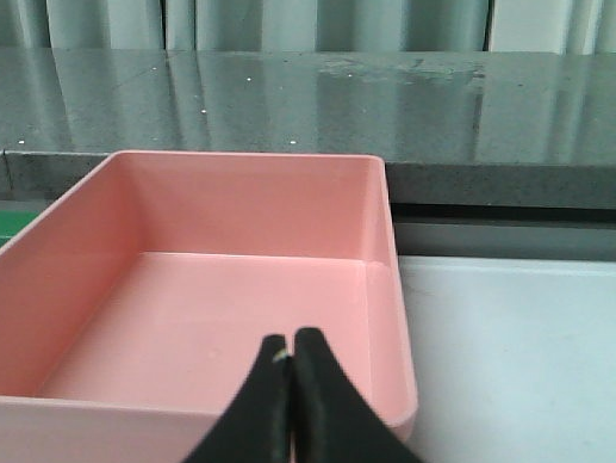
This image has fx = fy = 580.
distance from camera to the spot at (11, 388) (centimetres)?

35.0 centimetres

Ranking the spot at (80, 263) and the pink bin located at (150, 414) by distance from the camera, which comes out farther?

The spot at (80, 263)

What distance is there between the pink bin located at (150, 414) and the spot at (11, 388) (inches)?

6.5 inches

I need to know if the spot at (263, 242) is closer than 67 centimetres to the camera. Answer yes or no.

Yes

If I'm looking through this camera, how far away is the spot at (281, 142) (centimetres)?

55.4 centimetres

